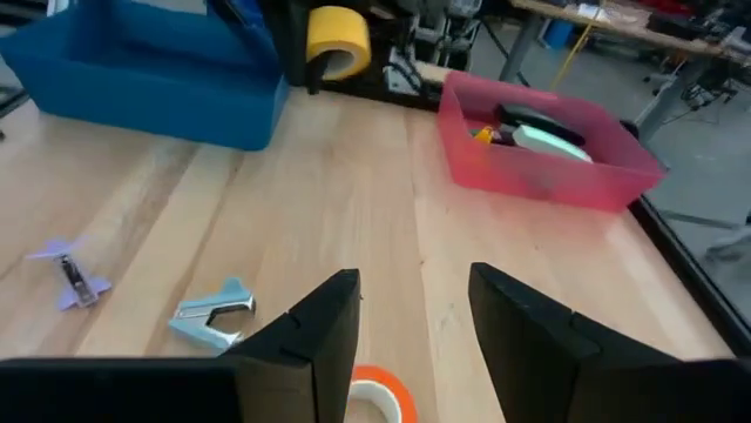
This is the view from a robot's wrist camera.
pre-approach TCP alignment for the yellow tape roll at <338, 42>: 3.8 cm left; 7.4 cm up
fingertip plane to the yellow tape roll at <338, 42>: 18.7 cm
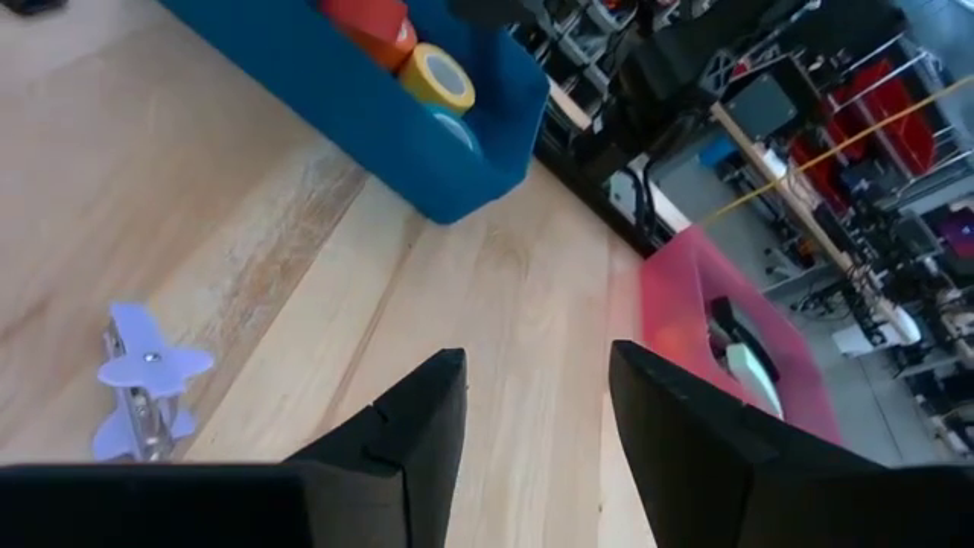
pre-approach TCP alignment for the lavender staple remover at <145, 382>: 11.9 cm left; 3.0 cm down
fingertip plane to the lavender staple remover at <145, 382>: 3.6 cm
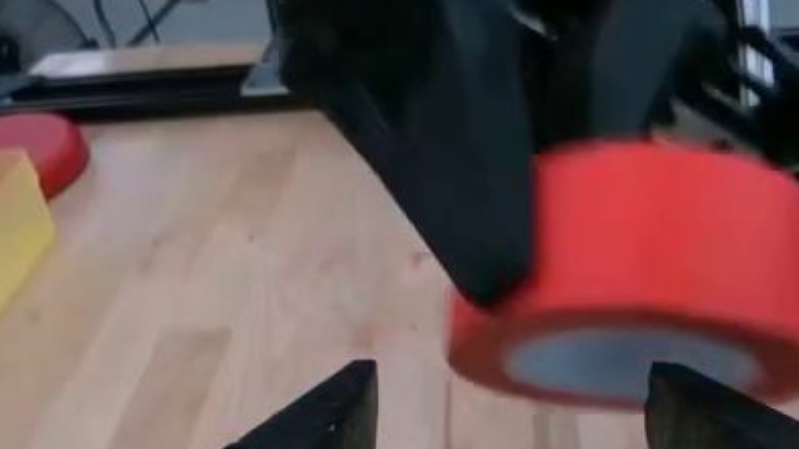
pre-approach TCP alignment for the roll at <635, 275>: 1.4 cm right; 2.6 cm up
